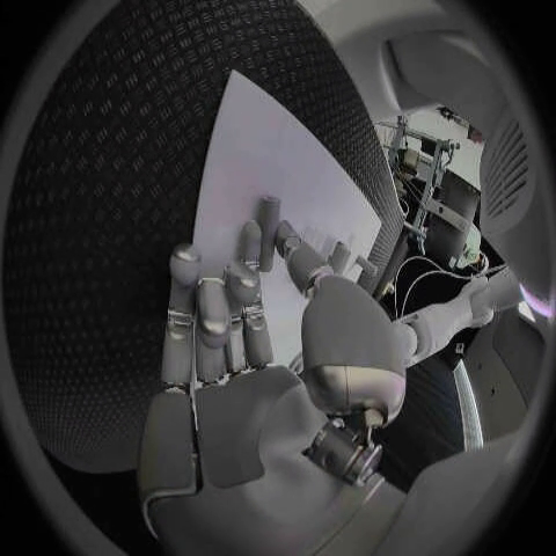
Prompt: Give the depth of point x=150, y=218 relative to the camera. Answer in millimeters.
Response: about 76 mm

Prompt: At which pixel can you see the board, and how far away, in millimeters? Not visible? Then just say "NOT_FOUND".
Response: x=268, y=152, 101 mm

Prompt: Quick check: how far is point x=297, y=226 from point x=379, y=236 in millimeters?
Response: about 341 mm

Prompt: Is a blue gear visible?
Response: no

